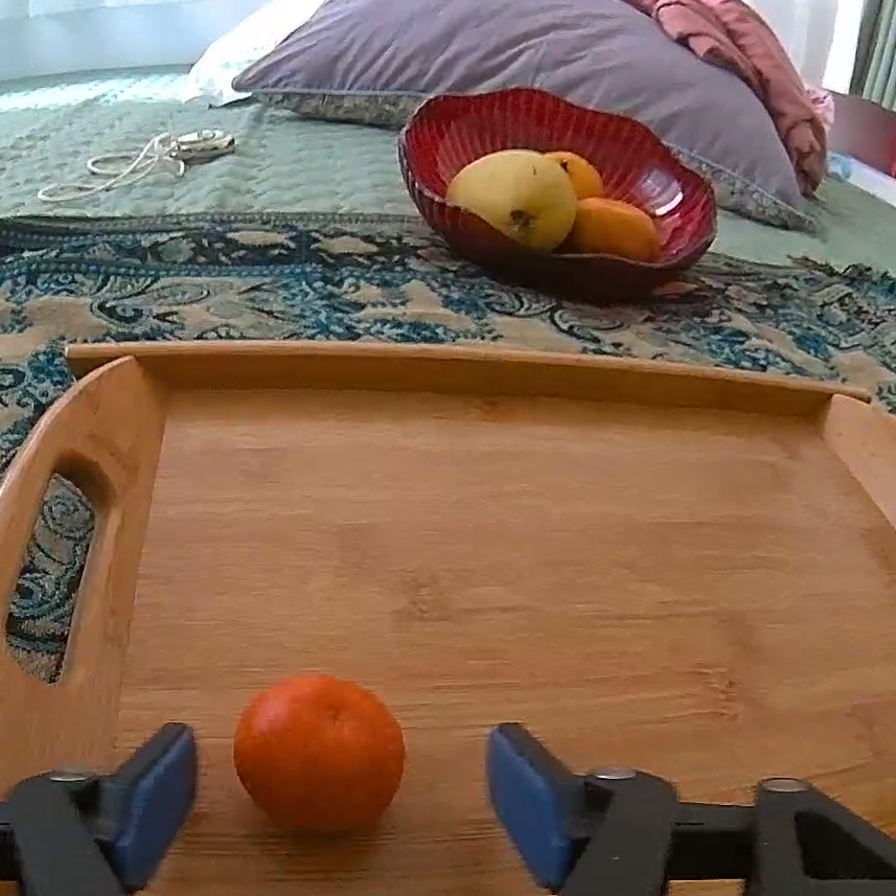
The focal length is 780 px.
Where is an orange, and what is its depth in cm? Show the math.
Position in the image: (319, 750)
Edges: (233, 753), (405, 753)
Size in the image = 405 - 233 = 172 px
Physical size ~ 3.5 cm
Depth = focal length * physical size / size in the image = 780 * 3.5 / 172 = 15.9 cm
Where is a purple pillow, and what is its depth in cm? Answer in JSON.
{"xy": [423, 23], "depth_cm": 73.8}
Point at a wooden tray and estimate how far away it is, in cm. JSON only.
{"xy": [691, 575], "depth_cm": 23.4}
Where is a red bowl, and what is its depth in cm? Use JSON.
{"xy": [453, 132], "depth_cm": 47.3}
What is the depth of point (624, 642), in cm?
21.1
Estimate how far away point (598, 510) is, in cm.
25.6
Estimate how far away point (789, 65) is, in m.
0.764
